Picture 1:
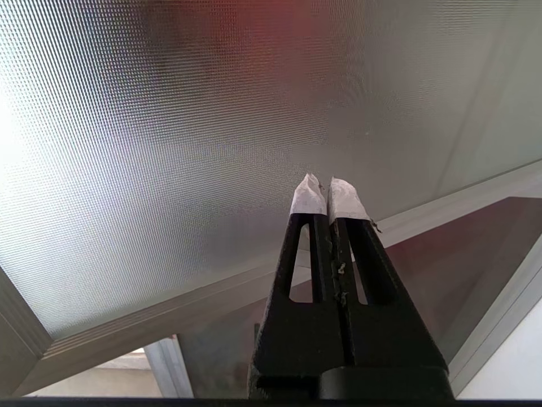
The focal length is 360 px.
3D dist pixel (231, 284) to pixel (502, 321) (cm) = 59.8
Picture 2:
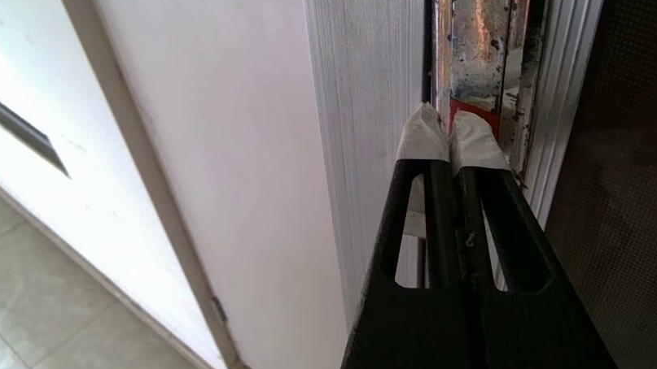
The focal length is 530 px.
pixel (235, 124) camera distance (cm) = 57.9
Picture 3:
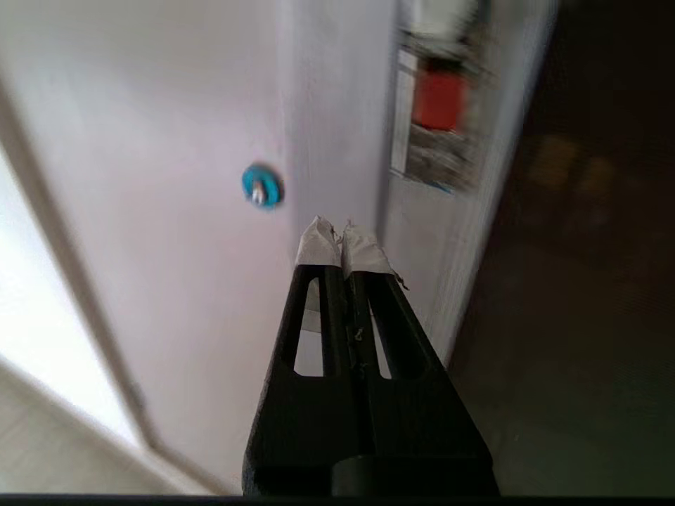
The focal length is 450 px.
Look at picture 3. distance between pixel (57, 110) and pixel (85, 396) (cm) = 86.9
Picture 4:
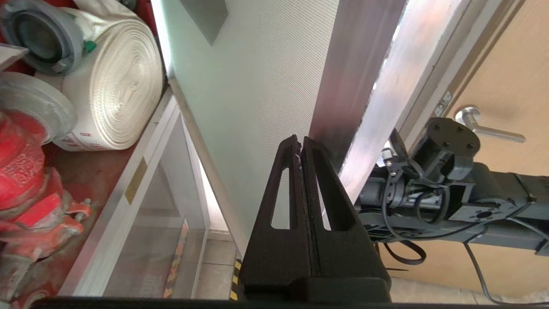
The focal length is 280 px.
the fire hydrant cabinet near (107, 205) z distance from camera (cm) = 46.0
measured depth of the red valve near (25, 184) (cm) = 32.8
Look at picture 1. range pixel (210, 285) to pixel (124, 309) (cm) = 4.2
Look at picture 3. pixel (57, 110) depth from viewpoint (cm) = 49.6
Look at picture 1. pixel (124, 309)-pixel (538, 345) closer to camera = pixel (124, 309)
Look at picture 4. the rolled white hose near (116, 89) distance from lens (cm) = 49.8
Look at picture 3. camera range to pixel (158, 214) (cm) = 52.8
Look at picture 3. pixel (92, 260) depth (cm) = 66.6
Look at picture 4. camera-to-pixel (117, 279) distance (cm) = 47.7
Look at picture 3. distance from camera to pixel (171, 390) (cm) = 83.9
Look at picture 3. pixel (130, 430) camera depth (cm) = 112.5
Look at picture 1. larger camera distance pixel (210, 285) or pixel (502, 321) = pixel (502, 321)
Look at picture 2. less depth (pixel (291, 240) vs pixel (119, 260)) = pixel (291, 240)
